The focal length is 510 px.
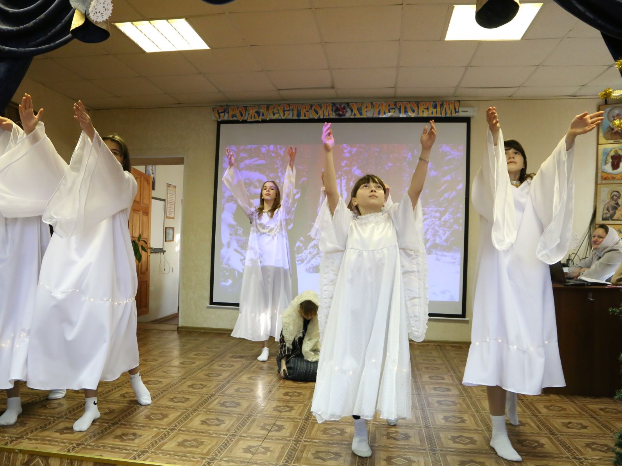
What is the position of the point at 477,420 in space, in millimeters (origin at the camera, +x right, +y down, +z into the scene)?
(1083, 1222, 3352)

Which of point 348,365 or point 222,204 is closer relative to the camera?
point 348,365

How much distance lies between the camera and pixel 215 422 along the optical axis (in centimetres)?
312

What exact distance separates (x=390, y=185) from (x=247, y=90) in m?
2.09

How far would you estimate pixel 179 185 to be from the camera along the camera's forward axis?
965 centimetres

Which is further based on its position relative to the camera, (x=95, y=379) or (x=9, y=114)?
(x=9, y=114)

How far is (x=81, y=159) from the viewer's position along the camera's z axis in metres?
2.87

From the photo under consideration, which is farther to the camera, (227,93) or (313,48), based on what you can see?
(227,93)

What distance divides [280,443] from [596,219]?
16.0 ft

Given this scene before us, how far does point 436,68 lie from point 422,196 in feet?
5.08

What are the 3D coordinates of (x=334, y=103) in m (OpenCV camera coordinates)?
(0.29, -1.65, 6.48)

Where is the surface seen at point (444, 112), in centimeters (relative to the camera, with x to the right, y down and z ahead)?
(163, -147, 626)

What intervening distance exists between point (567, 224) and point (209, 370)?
3.19 metres

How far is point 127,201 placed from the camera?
317cm

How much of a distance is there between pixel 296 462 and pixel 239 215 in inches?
175

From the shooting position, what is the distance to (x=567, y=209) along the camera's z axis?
2661 millimetres

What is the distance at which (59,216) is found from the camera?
2.80 metres

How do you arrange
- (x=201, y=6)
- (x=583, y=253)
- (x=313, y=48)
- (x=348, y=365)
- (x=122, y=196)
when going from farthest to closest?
(x=583, y=253) → (x=313, y=48) → (x=201, y=6) → (x=122, y=196) → (x=348, y=365)

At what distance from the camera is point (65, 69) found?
5468mm

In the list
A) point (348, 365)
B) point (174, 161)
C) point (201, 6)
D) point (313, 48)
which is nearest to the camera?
point (348, 365)

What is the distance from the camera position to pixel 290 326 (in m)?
4.29

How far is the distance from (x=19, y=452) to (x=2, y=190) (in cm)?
144

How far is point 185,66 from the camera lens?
5.38 m
